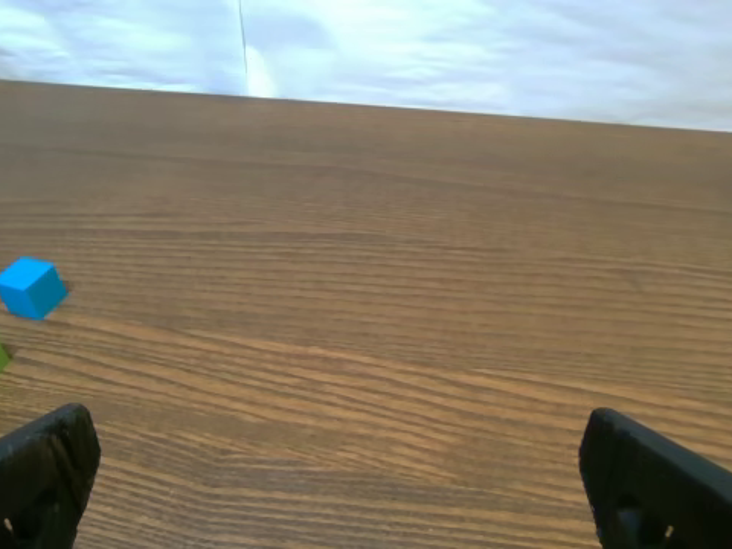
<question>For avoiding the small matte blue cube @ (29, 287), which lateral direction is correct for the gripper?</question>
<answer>Right.</answer>
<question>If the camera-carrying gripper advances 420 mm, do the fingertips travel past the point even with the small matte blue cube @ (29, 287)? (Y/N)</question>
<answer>Y.</answer>
